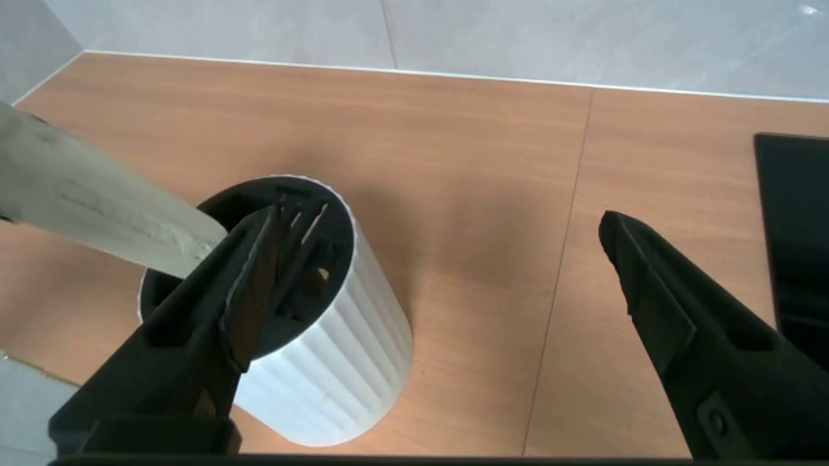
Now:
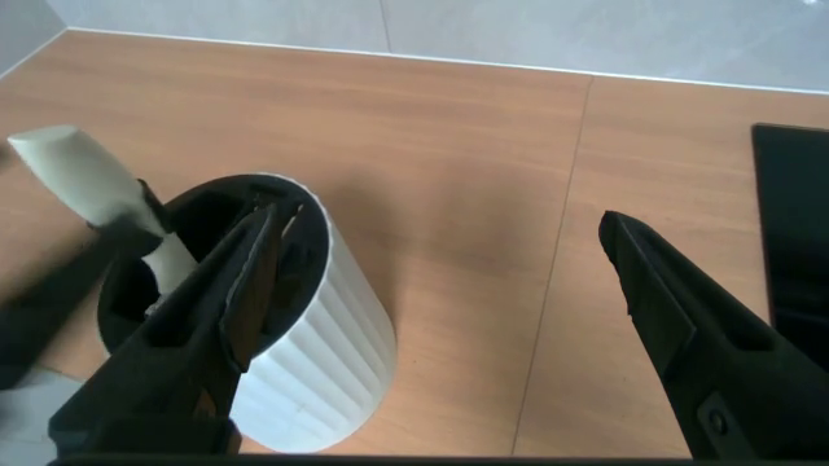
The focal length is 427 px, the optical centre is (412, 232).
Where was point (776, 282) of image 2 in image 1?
[781, 290]
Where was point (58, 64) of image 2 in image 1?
[76, 85]
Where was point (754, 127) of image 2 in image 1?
[756, 136]
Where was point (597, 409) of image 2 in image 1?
[605, 418]
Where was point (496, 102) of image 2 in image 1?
[501, 116]
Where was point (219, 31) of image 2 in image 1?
[230, 51]
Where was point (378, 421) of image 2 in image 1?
[389, 431]
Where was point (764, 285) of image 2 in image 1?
[770, 292]
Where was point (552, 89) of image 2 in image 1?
[555, 102]
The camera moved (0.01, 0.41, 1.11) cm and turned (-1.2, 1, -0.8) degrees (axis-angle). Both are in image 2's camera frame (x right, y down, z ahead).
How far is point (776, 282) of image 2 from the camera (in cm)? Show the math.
In image 1: (781, 290)
Lens distortion: small
Corrected for the turn = (781, 290) rotated by (1.2, -1, 0.8) degrees = (766, 285)
Disparity in x = 766 - 776 = -10 px
Pixels from centre = 766 - 412 = 354 px
Depth = (focal length × move right - pixels from centre × move ahead) / disparity = (427 × 0.01 - 354 × 1.11) / (-10) = (4.27 - 392.94) / (-10) = -388.67 / (-10) = 38.9 cm
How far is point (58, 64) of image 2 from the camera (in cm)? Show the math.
In image 1: (76, 85)
Lens distortion: small
Corrected for the turn = (76, 85) rotated by (1.2, -1, 0.8) degrees = (63, 68)
Disparity in x = 63 - 58 = 5 px, too small to triangulate
Depth by eye ≈ 91.0 cm
